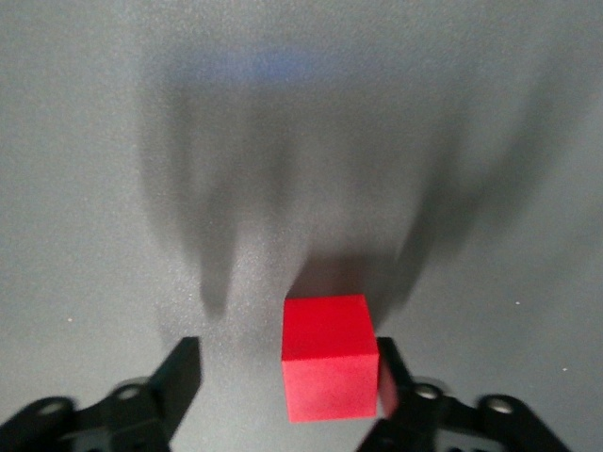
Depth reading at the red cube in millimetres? 126
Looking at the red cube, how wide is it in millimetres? 33
